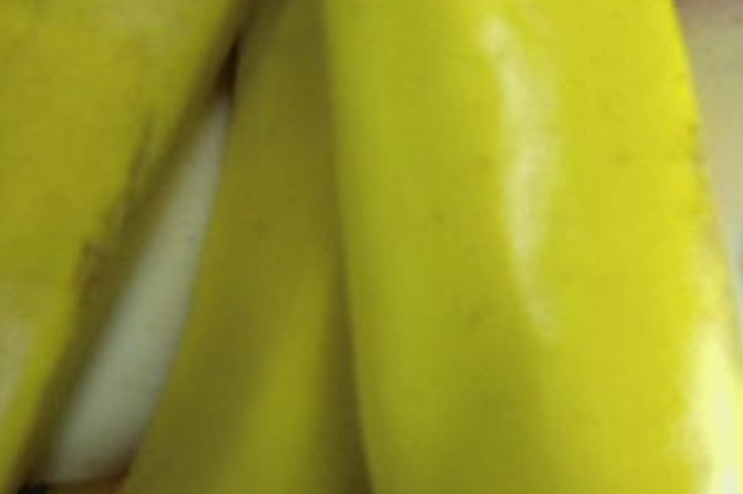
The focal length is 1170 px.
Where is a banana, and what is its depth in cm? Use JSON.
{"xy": [551, 378], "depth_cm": 11.0}
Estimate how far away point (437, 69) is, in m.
0.113
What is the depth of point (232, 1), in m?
0.137
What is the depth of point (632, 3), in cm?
12.0
